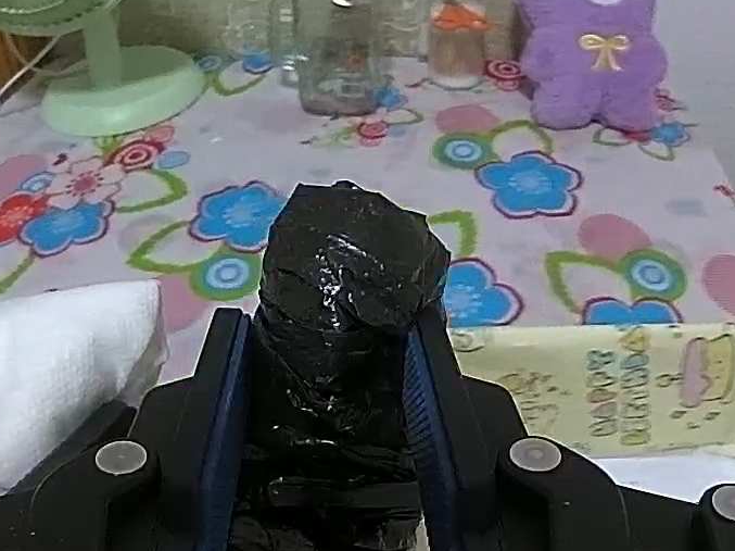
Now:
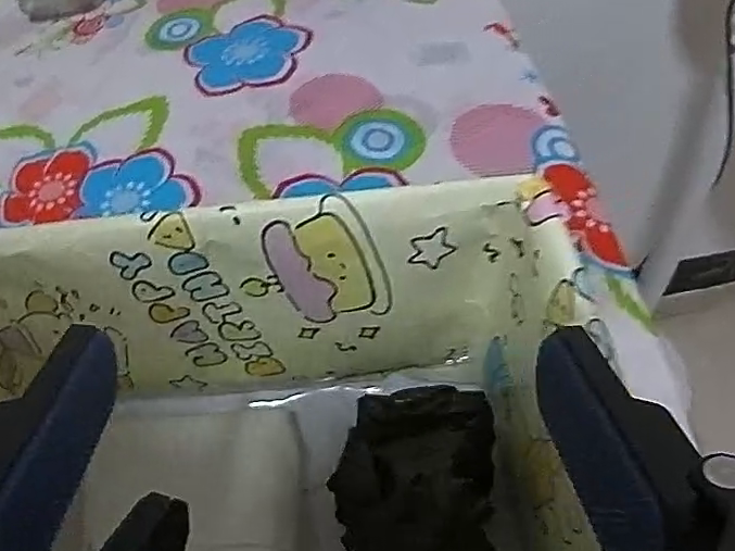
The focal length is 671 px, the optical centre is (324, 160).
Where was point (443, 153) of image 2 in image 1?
[700, 290]
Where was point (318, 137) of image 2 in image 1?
[607, 267]
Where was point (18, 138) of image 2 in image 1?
hidden
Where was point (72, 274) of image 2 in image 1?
[553, 363]
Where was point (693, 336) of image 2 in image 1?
out of view
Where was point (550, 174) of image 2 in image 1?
out of view
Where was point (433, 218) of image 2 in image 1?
out of view
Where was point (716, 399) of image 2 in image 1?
out of view
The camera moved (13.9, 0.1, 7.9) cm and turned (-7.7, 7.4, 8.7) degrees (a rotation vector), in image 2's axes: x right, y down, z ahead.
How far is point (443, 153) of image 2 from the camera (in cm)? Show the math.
Match in image 1: (700, 290)
Lens distortion: too large to triangulate
Depth by eye ~ 33.9 cm
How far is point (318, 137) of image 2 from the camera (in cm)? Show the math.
Match in image 1: (607, 267)
Lens distortion: too large to triangulate
Depth by eye ~ 35.8 cm
